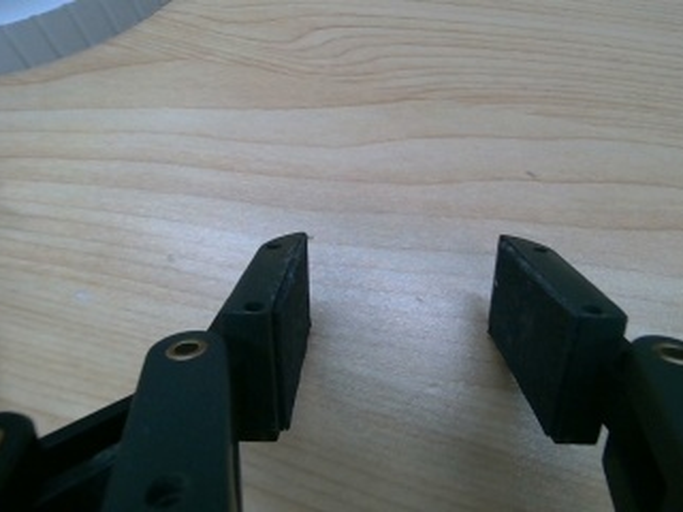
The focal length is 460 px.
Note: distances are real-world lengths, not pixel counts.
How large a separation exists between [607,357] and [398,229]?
64mm

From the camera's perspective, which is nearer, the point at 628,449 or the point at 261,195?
the point at 628,449

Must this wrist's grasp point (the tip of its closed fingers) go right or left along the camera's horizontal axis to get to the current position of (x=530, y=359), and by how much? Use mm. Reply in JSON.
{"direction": "right", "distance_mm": 18}

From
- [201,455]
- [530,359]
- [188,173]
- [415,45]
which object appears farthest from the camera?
[415,45]

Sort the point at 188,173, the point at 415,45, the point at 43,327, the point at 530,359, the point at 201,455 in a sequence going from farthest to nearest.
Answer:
the point at 415,45 > the point at 188,173 > the point at 43,327 > the point at 530,359 > the point at 201,455

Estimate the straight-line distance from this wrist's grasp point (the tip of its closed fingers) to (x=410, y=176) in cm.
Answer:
3.6

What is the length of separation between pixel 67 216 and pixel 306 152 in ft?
0.222

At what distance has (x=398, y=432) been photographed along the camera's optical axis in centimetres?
9.8

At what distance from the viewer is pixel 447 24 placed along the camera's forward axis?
0.529 ft

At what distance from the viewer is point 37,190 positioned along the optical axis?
0.134 meters

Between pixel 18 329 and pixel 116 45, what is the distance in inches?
4.04

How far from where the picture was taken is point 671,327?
10.5cm

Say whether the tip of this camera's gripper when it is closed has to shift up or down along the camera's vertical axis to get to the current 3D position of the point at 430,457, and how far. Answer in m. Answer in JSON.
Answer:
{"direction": "down", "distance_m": 0.033}

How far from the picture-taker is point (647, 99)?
0.458ft

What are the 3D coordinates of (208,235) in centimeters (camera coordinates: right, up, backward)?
(-3.5, 0.5, -12.4)

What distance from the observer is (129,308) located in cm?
11.5

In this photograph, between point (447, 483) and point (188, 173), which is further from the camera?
point (188, 173)

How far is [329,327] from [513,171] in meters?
0.068

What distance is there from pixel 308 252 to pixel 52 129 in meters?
0.096

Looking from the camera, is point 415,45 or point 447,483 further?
point 415,45

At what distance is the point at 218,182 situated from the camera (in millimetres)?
132

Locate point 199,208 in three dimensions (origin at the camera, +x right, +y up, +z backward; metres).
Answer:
(-0.039, 0.013, -0.128)

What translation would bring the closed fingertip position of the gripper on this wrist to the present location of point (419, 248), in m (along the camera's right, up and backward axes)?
(0.006, 0.010, -0.007)

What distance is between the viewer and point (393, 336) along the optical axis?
0.108 metres

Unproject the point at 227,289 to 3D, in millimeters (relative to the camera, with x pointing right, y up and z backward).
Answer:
(-28, -8, -116)

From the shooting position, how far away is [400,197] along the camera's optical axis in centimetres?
12.7

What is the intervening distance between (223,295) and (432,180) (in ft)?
0.211
